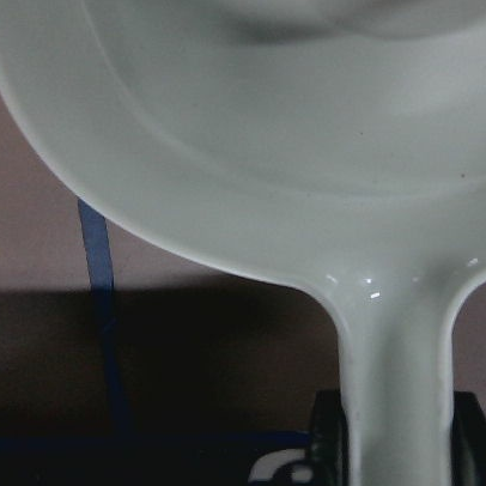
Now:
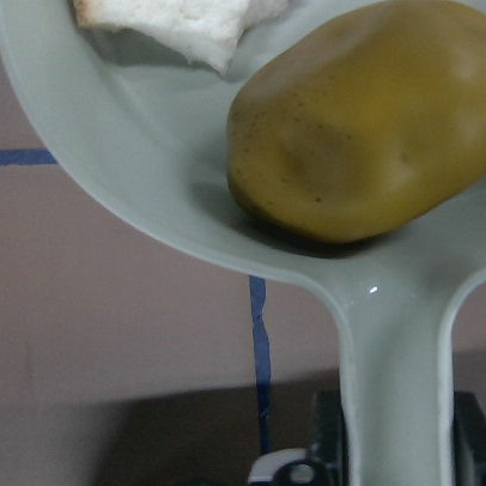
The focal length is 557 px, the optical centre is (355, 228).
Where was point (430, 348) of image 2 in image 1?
moved
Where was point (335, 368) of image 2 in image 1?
[216, 271]
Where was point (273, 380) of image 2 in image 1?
[117, 283]
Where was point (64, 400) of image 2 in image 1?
out of view
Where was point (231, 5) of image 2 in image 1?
out of view
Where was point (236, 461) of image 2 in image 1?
[70, 390]
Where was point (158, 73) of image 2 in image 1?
out of view
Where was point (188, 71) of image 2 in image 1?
out of view
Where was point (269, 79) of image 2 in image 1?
out of view
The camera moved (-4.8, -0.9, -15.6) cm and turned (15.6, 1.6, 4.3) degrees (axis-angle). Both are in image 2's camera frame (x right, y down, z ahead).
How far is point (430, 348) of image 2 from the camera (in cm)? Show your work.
Match in image 1: it moved, so can't triangulate
Estimated depth ≈ 14.1 cm
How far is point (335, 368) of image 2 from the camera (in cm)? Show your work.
Match in image 1: (216, 271)
Lens distortion: small
With the camera's turn undone = (216, 271) rotated by (-15.6, -1.6, -4.3) degrees = (200, 444)
Parallax in x = 200 − 335 = -135 px
Pixels from centre = 200 − 355 = -155 px
Depth = (focal length × move right − pixels from centre × move ahead) ÷ parallax = (557 × (-4.8) − (-155) × (-15.6)) ÷ (-135) = (-2673.6 − 2418) ÷ (-135) = -5091.6 ÷ (-135) = 37.7 cm
